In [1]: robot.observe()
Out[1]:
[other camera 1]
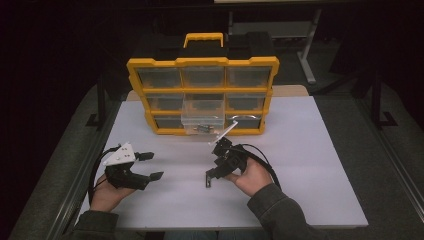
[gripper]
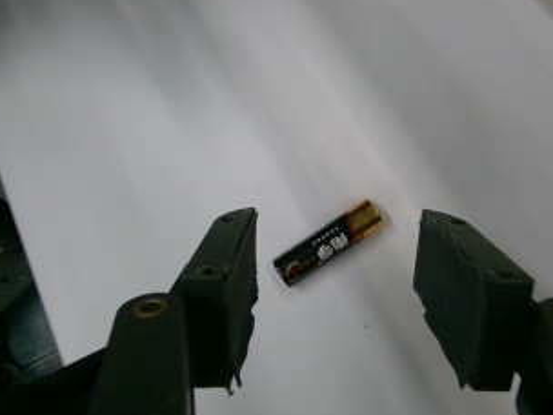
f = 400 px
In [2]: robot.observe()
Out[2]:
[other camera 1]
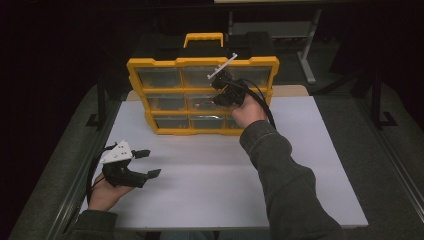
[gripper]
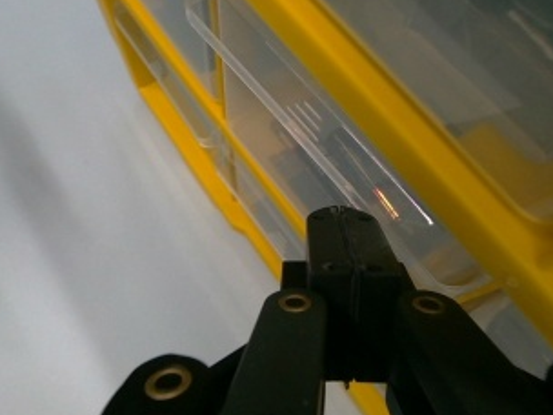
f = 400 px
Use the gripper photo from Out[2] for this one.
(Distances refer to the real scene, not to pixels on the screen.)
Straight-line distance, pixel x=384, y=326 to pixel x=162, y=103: 27.8 centimeters.
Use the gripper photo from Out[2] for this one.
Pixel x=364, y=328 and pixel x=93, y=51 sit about 37.1 centimeters from each other.
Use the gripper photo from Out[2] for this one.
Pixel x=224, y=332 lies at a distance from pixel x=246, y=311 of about 2.0 centimeters.
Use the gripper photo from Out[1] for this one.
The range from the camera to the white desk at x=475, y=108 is 18.0 centimeters.
